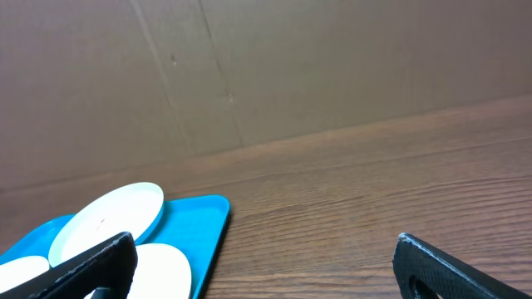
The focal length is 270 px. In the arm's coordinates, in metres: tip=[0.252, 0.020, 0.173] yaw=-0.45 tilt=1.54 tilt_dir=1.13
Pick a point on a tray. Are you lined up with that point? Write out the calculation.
Tray: pixel (204, 228)
Going straight down, the gripper lands: below the image
Gap right in the image ≈ -0.145 m
Gap up in the image ≈ 0.244 m
Image right, in the arm's axes = (cos(yaw), sin(yaw)) = (cos(-0.45), sin(-0.45)) = (0.900, -0.435)
Image up, in the arm's axes = (-sin(yaw), cos(yaw)) = (0.435, 0.900)
Move = gap right × image right + gap up × image up = -0.145 × (0.900, -0.435) + 0.244 × (0.435, 0.900) = (-0.024, 0.283) m
Target = tip + move = (0.252, 0.020) + (-0.024, 0.283) = (0.228, 0.303) m
Distance to move = √((-0.024)² + 0.283²) = 0.284 m
Lined up (within 0.02 m)? 0.284 ≥ 0.02, so no
